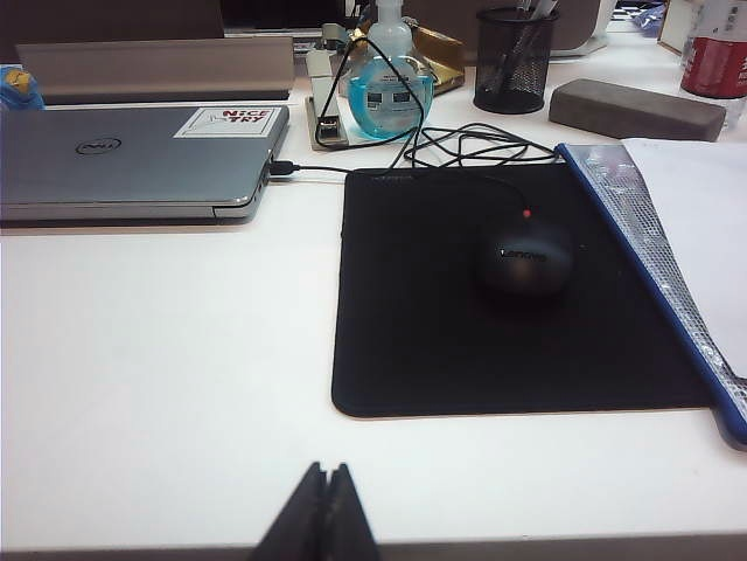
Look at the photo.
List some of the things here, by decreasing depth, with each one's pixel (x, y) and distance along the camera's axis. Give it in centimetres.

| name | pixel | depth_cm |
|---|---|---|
| black mesh pen holder | [514, 50] | 58.3 |
| gray whiteboard eraser | [601, 108] | 54.3 |
| blue hand sanitizer bottle | [381, 104] | 53.2 |
| red and white can | [714, 68] | 52.3 |
| gray laptop | [183, 164] | 46.0 |
| blue clipboard | [608, 173] | 43.2 |
| white paper sheet | [698, 191] | 40.4 |
| black computer mouse | [522, 256] | 32.0 |
| black mouse pad | [416, 333] | 30.5 |

